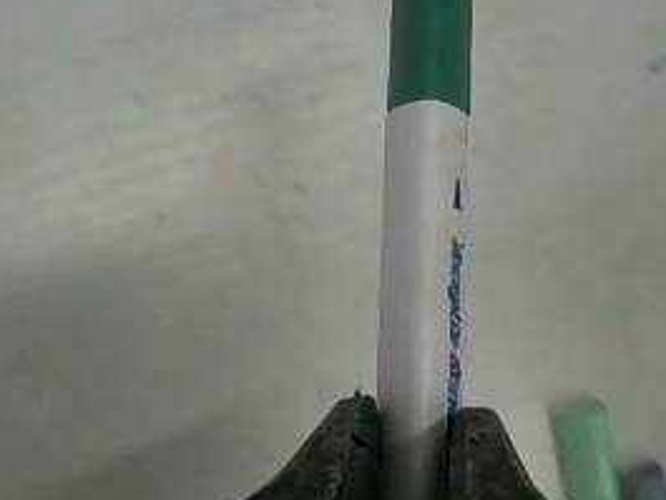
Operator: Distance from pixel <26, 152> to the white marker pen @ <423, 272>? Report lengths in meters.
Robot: 0.102 m.
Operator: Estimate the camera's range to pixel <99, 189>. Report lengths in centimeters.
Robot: 21.1 cm.
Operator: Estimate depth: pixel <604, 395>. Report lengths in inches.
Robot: 9.3 in.
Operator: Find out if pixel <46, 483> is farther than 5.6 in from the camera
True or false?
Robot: True.
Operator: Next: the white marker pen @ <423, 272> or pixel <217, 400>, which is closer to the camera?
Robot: The white marker pen @ <423, 272>.
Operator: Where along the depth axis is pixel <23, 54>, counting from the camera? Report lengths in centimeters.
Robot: 20.9 cm.
